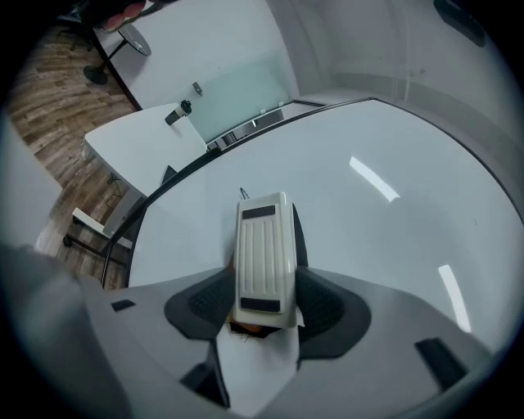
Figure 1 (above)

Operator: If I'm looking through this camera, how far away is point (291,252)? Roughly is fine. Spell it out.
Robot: Nine centimetres
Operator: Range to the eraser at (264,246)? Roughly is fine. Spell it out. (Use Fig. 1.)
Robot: Nine centimetres
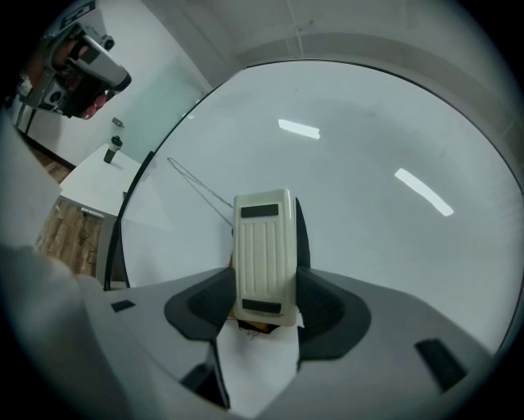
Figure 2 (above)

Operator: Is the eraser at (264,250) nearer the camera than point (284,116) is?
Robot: Yep
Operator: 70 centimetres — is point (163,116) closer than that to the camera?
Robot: Nope
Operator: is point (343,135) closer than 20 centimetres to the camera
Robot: Yep
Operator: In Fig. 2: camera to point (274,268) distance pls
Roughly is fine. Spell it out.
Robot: Nine centimetres
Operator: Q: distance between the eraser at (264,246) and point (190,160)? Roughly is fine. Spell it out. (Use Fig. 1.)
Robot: Ninety-seven centimetres
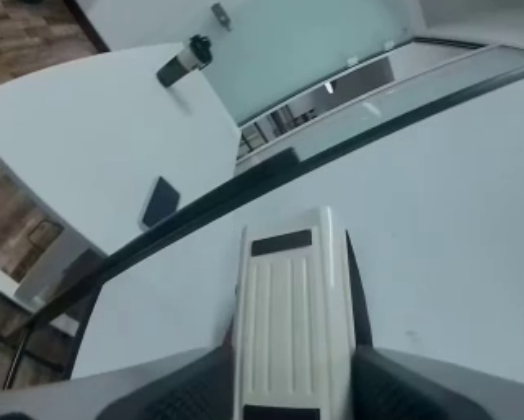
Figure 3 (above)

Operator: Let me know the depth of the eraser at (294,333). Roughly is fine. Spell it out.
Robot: Nine centimetres
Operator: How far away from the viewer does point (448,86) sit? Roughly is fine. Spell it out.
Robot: Eighty-one centimetres
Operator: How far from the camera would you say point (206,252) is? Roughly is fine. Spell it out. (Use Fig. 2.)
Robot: Fourteen centimetres
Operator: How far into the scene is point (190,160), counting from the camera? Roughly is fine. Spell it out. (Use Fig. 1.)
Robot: Eighty-one centimetres
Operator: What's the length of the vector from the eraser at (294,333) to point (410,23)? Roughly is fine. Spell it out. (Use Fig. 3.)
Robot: Two hundred forty centimetres
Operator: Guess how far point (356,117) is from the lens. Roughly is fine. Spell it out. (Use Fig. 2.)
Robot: Thirteen centimetres
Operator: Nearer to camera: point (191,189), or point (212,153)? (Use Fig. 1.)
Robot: Point (191,189)
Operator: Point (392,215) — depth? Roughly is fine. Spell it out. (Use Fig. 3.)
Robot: Fourteen centimetres
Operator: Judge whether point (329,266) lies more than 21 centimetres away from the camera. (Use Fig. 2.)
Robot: Nope
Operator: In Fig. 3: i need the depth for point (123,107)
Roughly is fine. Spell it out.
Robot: Fifty-seven centimetres
